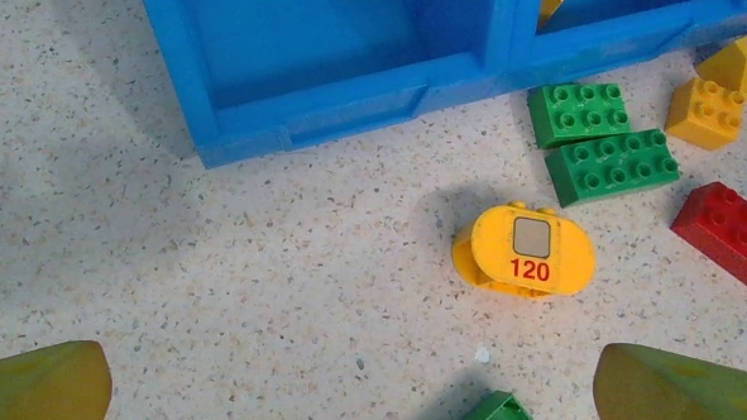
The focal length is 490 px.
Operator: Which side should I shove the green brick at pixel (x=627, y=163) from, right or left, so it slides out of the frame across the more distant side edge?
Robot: Right.
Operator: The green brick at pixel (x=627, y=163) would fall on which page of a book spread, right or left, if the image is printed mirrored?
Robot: Left.
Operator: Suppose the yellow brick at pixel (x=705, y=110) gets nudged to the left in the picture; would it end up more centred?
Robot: Yes.
